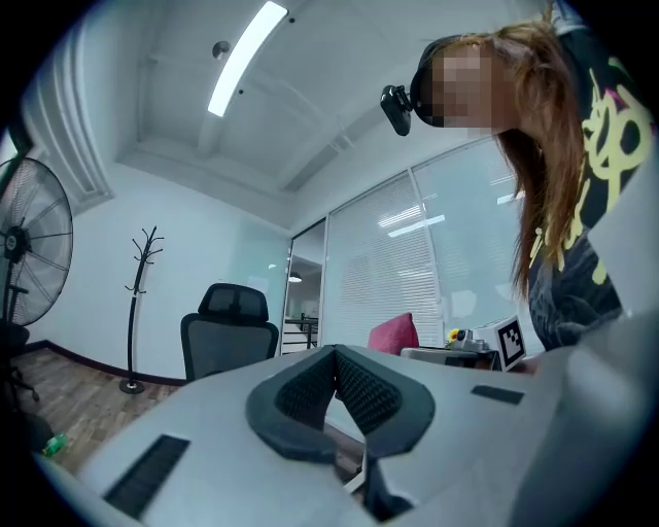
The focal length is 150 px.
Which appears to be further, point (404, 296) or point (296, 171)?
point (296, 171)

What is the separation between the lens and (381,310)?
3.809ft

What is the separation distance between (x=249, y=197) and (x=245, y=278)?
140.8 centimetres

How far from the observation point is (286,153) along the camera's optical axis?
7.283ft

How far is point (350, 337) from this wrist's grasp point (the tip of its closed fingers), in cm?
133.5

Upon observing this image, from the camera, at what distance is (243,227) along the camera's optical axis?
2083 mm

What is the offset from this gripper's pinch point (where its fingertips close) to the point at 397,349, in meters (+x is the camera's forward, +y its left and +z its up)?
(0.071, -0.079, -0.058)

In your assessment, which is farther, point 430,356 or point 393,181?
point 393,181

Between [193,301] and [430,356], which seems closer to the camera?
[430,356]

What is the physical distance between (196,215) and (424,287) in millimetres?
2660

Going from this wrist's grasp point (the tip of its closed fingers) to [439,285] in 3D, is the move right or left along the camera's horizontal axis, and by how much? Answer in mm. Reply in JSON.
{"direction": "right", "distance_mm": 694}

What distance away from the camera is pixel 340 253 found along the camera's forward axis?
165.1 cm

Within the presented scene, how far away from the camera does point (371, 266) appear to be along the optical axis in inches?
52.59

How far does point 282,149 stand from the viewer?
2134mm

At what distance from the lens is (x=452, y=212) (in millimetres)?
925

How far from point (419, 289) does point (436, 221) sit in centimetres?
51.8

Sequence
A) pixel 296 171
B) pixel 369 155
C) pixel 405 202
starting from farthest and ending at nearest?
pixel 296 171 > pixel 369 155 > pixel 405 202

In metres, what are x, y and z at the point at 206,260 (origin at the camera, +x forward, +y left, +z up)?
(1.662, 1.578, 0.049)

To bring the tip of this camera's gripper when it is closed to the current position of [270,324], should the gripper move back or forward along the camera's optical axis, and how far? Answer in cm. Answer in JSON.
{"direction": "forward", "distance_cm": 74.3}

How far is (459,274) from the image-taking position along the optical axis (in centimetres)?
82.3

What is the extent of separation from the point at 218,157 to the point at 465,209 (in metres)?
3.404

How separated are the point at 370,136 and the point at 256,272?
2.490 meters

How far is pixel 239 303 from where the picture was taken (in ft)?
2.448

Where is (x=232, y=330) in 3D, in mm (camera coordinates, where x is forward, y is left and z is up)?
(726, 538, -360)

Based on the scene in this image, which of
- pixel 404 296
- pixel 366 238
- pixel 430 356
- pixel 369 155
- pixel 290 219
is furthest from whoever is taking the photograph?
pixel 290 219

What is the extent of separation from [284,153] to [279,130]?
43.4 centimetres

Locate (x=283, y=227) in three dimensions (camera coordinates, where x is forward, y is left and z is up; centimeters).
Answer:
(258.8, 82.3, 63.7)
